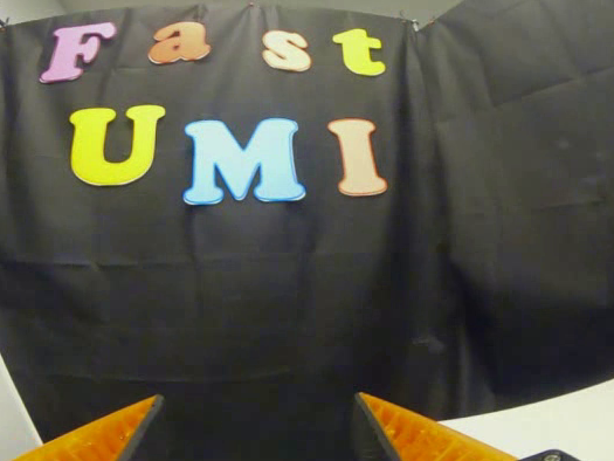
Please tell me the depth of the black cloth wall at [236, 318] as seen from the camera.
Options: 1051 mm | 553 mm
1051 mm
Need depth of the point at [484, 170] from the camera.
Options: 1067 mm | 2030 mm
1067 mm
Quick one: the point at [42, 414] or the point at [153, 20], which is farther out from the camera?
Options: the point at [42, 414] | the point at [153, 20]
the point at [153, 20]
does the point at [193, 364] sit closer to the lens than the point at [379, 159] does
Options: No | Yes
Yes
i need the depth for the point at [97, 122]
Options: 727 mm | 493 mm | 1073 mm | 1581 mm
1073 mm
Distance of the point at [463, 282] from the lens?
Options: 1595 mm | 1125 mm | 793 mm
1125 mm
